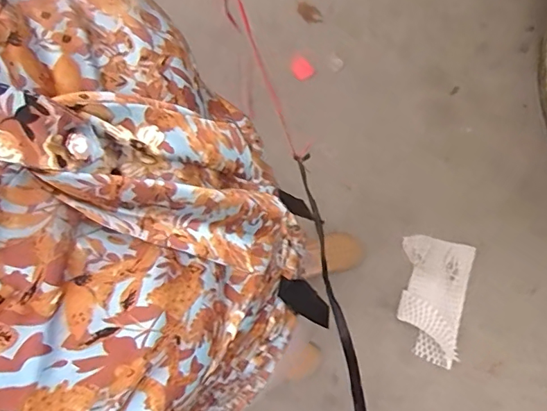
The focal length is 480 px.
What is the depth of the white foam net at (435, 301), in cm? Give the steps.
Edges: (438, 238), (419, 357)
Actual span ≈ 33.5 cm
Span in pixels = sqrt((438 - 419)^2 + (357 - 238)^2) = 121 px
Depth = focal length * actual span / span in pixels = 480 * 33.5 / 121 = 132.9 cm
